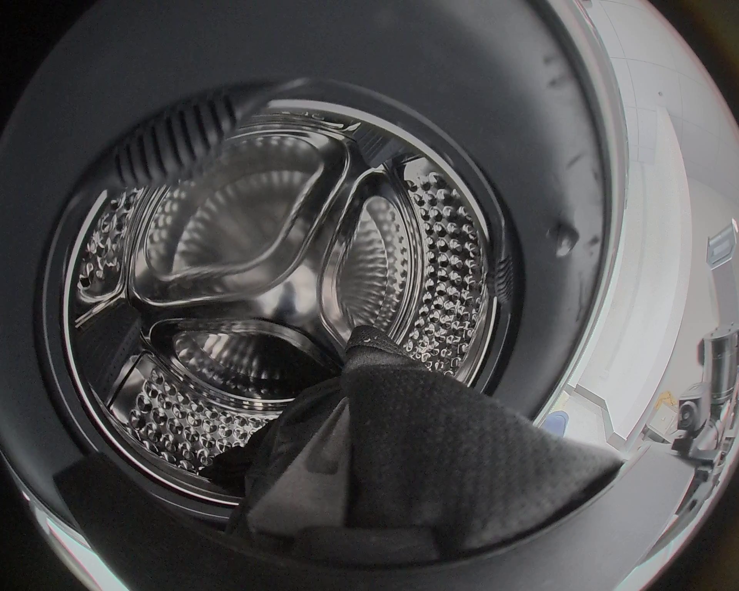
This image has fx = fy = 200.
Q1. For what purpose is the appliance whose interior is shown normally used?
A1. Washing clothes

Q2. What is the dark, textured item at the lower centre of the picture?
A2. A piece of dark fabric

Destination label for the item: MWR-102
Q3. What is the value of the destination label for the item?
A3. MWR-102

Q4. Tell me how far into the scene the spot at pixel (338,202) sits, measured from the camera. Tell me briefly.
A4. The spot at pixel (338,202) sits about 0.274 m away.

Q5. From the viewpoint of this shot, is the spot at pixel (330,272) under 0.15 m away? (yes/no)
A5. no

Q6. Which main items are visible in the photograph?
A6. Metal drum, rubber door seal, dark fabric

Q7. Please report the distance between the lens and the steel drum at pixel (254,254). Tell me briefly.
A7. I'd estimate 0.237 m.

